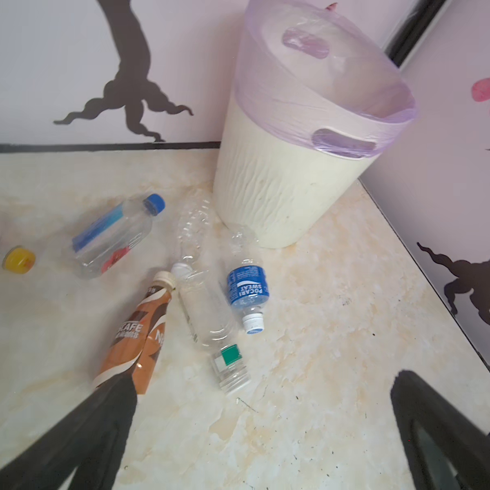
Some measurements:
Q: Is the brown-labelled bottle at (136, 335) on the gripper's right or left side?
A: Left.
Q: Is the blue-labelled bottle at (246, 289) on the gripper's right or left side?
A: Left.
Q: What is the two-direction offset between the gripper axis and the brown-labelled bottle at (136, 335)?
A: Left by 149 mm, down by 163 mm.
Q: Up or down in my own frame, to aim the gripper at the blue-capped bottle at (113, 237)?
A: Down.
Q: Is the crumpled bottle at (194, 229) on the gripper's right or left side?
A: Left.
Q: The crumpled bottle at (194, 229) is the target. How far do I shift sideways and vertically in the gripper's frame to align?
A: Left by 121 mm, down by 131 mm.
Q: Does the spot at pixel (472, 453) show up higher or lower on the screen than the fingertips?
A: Lower.
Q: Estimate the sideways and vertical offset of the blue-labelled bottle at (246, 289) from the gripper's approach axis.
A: Left by 20 mm, down by 168 mm.
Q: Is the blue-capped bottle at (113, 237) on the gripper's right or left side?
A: Left.
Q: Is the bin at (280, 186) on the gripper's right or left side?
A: Right.
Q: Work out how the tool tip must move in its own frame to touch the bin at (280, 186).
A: Right by 30 mm, down by 33 mm, forward by 325 mm.
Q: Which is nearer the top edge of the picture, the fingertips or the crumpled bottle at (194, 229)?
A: The crumpled bottle at (194, 229).
